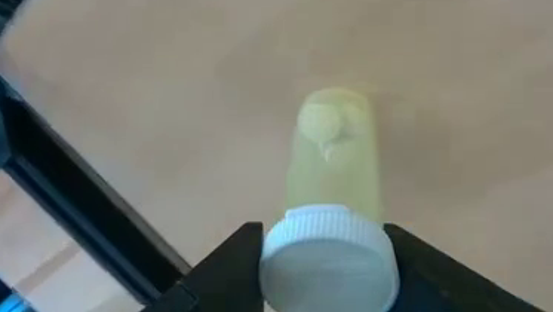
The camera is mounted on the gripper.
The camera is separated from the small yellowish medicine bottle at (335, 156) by eleven centimetres.
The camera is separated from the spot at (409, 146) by fifteen centimetres.
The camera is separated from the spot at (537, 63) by thirteen centimetres.
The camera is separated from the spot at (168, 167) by eighteen centimetres.
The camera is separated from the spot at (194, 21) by fifteen centimetres.
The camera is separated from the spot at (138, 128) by seventeen centimetres.
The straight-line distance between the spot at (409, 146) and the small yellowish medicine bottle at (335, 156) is four centimetres.
